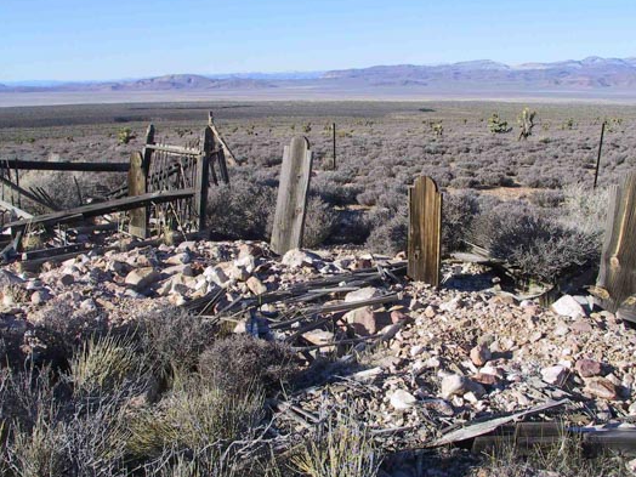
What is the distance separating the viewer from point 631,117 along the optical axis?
254 feet

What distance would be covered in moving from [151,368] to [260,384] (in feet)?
2.67

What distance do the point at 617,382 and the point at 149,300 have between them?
13.6ft

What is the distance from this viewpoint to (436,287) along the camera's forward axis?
22.7 ft

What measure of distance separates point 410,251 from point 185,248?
288 cm

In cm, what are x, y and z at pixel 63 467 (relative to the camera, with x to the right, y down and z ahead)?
(-126, 114, 351)

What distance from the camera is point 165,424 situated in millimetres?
4170

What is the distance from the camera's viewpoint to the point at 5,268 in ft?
25.3

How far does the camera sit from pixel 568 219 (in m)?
11.4

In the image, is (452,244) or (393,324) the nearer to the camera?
(393,324)

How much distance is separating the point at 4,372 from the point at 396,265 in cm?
414

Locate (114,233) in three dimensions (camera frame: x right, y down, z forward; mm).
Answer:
(-2992, -72, 10342)

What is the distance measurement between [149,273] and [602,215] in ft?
24.9

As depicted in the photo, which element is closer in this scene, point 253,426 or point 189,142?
point 253,426

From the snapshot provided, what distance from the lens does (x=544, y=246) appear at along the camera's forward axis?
24.8ft

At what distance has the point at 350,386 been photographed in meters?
4.80

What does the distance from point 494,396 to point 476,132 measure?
45669 millimetres

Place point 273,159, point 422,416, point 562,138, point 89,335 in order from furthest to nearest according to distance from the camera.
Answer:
point 562,138 > point 273,159 > point 89,335 > point 422,416

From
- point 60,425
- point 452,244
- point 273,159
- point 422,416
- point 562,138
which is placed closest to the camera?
point 60,425

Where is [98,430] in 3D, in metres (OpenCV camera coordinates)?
(-1.16, 1.02, 3.73)

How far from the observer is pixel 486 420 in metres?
4.20

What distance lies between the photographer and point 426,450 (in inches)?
158

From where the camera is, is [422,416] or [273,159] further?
[273,159]
